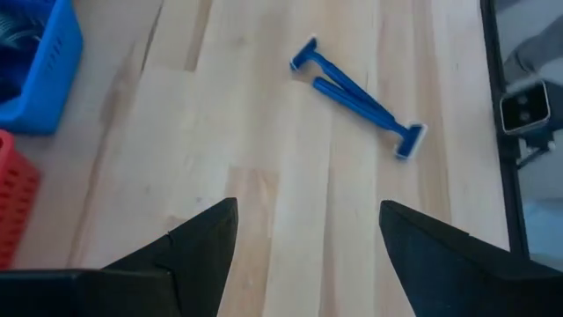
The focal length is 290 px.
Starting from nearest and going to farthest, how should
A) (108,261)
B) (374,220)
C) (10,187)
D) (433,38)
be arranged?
(10,187) → (108,261) → (374,220) → (433,38)

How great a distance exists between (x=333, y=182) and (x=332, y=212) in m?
0.027

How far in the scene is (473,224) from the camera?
274mm

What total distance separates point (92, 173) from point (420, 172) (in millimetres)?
287

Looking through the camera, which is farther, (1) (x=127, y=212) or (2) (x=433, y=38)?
(2) (x=433, y=38)

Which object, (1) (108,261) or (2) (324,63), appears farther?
(2) (324,63)

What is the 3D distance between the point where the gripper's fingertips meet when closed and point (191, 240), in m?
0.051

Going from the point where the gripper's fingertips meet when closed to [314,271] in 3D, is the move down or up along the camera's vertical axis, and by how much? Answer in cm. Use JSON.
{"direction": "down", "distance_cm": 7.1}

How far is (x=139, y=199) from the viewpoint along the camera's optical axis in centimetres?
21.9

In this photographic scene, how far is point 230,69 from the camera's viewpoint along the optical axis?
10.46 inches

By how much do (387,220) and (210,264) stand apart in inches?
2.42

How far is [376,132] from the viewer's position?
0.914 ft

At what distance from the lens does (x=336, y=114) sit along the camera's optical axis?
0.275 m

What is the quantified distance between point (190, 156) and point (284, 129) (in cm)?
8.5

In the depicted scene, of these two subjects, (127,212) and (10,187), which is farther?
(127,212)

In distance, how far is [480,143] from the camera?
0.987 ft

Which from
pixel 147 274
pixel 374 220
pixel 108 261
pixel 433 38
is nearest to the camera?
pixel 147 274

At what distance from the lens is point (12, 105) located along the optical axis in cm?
21.6

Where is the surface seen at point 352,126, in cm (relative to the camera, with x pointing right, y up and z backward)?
(6.6, 3.4, -27.5)

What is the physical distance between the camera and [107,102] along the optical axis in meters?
0.234

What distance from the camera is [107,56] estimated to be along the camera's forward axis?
0.245 meters

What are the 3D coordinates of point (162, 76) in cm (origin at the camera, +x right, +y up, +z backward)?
(-10.7, 7.5, -25.0)

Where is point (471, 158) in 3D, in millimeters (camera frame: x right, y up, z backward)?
(196, 3, -294)

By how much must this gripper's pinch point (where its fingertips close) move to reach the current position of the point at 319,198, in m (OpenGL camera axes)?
(0.021, -0.013, -0.139)

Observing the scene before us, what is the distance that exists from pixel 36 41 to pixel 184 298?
25.5 cm

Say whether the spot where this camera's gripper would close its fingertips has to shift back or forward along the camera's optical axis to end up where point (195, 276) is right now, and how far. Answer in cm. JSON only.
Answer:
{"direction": "back", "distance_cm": 4.0}

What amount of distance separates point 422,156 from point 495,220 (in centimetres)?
9.6
